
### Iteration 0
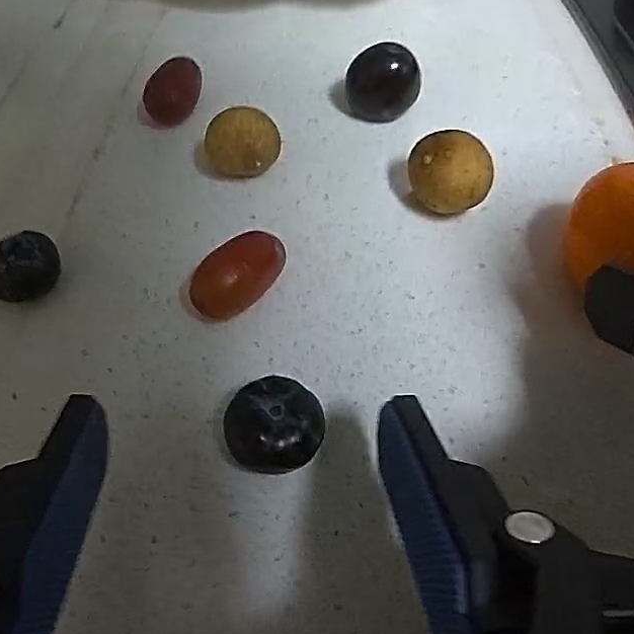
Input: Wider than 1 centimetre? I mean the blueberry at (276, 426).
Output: Yes

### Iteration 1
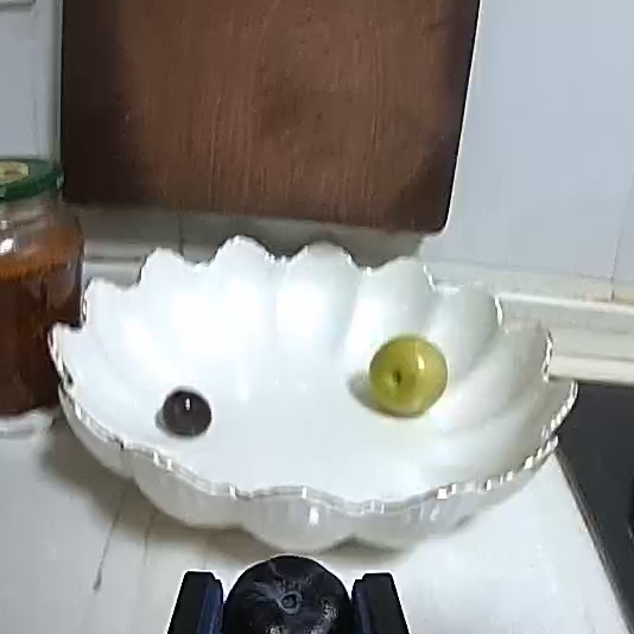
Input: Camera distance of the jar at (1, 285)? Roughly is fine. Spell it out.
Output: Thirty-eight centimetres
